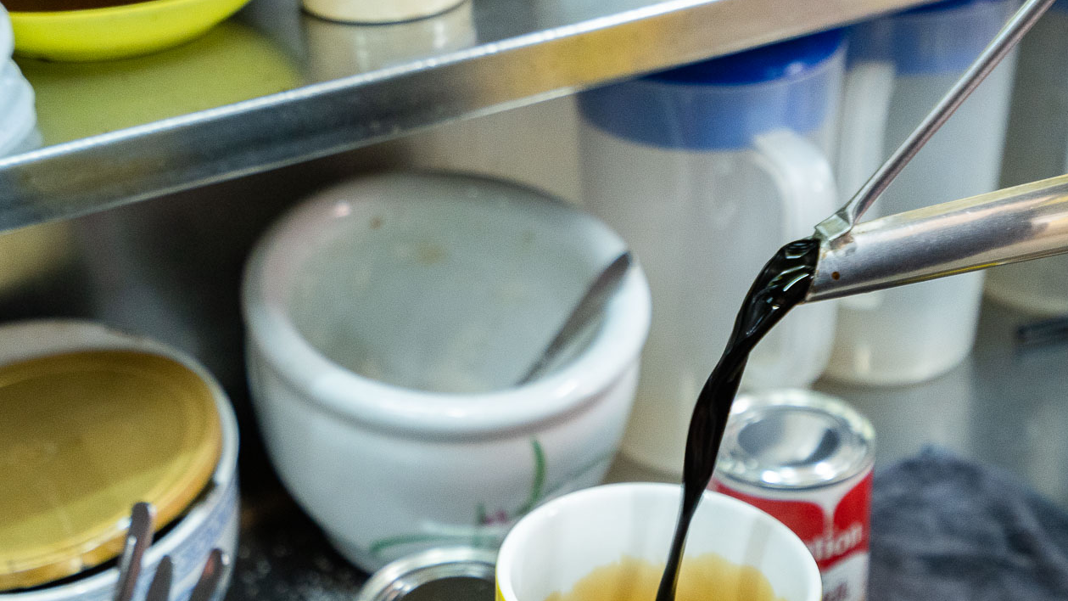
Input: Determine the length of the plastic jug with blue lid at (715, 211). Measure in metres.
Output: Approximately 0.215 metres.
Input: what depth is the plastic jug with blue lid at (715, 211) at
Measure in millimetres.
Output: 930 millimetres from the camera.
